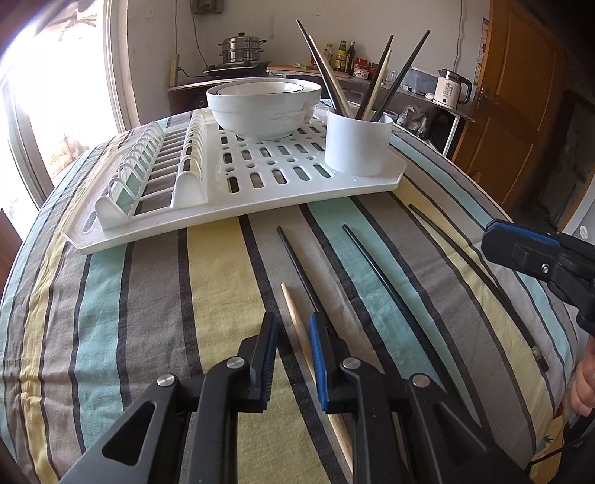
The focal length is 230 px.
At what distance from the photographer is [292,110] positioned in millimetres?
224

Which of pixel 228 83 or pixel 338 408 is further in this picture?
pixel 228 83

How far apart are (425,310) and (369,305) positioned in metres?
0.043

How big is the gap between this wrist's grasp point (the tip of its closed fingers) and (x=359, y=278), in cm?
5.5

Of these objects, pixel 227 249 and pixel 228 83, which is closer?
pixel 227 249

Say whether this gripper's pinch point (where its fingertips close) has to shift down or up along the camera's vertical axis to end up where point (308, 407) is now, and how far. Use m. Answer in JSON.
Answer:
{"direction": "down", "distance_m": 0.041}

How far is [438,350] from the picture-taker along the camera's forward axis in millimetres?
120

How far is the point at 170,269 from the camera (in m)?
0.148

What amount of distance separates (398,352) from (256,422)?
0.296 ft

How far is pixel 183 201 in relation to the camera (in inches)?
6.81

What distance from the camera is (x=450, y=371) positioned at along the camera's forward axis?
0.111m

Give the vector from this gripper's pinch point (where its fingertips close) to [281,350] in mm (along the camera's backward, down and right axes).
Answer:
(10, 15, -7)

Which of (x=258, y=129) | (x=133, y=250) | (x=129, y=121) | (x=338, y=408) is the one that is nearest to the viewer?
(x=338, y=408)

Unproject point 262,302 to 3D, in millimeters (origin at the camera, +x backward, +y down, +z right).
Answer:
(-138, 25, -20)

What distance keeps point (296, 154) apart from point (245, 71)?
3.834 feet

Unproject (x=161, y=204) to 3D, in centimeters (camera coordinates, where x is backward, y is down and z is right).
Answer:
(-18.5, -5.3, -12.5)

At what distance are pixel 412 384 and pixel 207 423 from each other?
68mm

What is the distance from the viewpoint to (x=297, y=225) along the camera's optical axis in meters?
0.181

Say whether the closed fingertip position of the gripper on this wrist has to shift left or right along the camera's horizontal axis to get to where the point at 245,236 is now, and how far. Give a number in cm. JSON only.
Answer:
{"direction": "left", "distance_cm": 3.7}

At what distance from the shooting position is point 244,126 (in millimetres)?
238

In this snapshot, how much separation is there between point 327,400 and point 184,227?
15.4cm

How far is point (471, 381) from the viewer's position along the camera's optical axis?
104 mm

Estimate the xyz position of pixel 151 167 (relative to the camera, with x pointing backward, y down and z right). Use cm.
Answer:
(-23.0, -11.8, -18.2)

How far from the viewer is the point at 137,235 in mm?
148

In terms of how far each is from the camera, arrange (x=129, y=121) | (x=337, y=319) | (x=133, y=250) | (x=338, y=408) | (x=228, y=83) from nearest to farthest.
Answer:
(x=338, y=408)
(x=337, y=319)
(x=133, y=250)
(x=228, y=83)
(x=129, y=121)

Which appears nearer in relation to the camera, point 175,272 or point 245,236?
point 175,272
